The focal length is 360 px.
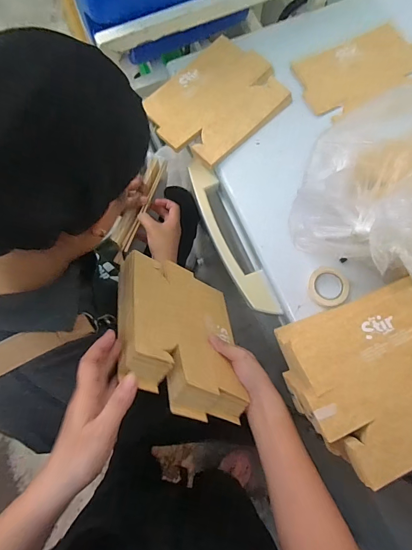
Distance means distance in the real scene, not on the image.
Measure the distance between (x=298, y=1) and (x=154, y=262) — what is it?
0.653 metres

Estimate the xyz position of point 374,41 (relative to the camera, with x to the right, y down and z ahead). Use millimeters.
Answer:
(313, -433, 679)

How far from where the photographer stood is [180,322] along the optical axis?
49.1 cm

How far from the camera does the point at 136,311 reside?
43.9cm

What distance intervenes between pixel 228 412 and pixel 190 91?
54.8cm

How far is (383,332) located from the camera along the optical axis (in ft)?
1.439

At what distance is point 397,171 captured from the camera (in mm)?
458

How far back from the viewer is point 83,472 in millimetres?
285

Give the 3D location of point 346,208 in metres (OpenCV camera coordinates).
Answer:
(0.184, -0.086, 0.472)

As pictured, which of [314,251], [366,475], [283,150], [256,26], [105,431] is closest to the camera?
[105,431]

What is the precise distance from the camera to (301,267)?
557 mm

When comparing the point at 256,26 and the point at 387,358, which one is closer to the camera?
the point at 387,358

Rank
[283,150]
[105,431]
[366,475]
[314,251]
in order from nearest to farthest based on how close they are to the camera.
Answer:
[105,431] → [366,475] → [314,251] → [283,150]

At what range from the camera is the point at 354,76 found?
63.3 centimetres

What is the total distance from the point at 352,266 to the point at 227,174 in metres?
0.256

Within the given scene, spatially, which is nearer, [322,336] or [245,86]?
[322,336]

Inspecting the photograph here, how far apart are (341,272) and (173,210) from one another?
33.3 centimetres

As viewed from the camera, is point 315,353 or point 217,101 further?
point 217,101

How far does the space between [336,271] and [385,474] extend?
0.899 ft

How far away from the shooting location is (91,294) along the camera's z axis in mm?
458

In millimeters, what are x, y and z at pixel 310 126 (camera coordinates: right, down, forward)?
(179, -253, 621)

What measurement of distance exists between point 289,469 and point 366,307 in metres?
0.215

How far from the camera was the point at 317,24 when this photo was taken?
2.342ft
